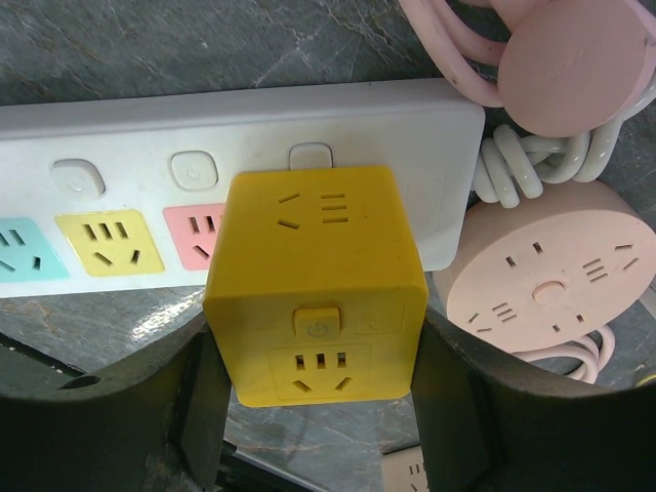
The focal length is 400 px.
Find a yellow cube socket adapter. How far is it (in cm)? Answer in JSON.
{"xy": [318, 292], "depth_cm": 10.2}
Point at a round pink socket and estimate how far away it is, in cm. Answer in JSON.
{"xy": [577, 62], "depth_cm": 10.5}
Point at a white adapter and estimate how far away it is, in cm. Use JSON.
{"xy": [128, 159], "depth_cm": 13.8}
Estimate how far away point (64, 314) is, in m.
0.23
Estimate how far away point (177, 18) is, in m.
0.14
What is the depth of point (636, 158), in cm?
18.1
